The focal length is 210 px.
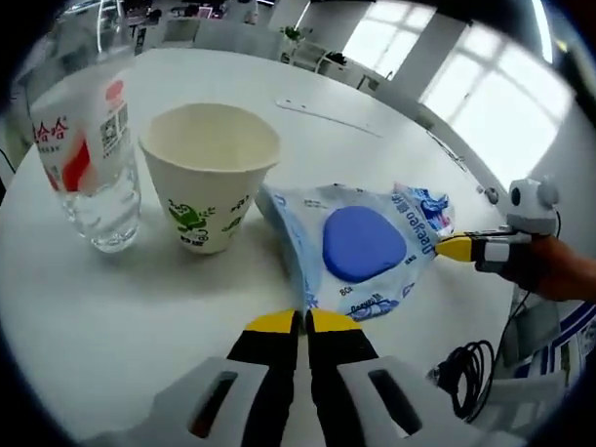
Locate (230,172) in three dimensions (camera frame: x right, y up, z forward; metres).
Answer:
(-0.026, 0.020, 0.075)

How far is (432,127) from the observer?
203.0 centimetres

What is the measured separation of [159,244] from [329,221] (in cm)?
13.5

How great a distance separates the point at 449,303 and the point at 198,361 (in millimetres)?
274

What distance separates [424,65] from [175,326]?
333.5 centimetres

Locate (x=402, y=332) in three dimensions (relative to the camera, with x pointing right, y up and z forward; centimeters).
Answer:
(9.4, -9.9, 15.0)

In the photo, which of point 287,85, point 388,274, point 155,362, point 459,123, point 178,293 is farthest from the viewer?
point 459,123

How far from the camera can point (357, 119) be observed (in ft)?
1.546

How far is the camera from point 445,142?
6.293ft

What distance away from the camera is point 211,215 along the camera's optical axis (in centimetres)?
9.5

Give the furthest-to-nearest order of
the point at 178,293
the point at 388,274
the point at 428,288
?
the point at 428,288, the point at 388,274, the point at 178,293

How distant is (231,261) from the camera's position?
13.8 cm

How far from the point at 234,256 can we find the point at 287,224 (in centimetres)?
4.5

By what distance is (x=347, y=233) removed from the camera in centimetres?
17.1

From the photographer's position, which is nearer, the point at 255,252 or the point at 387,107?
the point at 255,252

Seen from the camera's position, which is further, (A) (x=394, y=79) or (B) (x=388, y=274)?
(A) (x=394, y=79)

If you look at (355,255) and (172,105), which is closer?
(355,255)

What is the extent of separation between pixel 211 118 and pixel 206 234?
68 millimetres

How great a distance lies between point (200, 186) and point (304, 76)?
0.765m

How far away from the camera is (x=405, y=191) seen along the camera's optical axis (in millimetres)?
258

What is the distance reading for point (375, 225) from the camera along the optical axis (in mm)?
192

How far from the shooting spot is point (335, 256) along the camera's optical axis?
0.155 meters

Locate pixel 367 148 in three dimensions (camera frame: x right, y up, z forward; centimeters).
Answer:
(13.3, 14.4, 36.4)
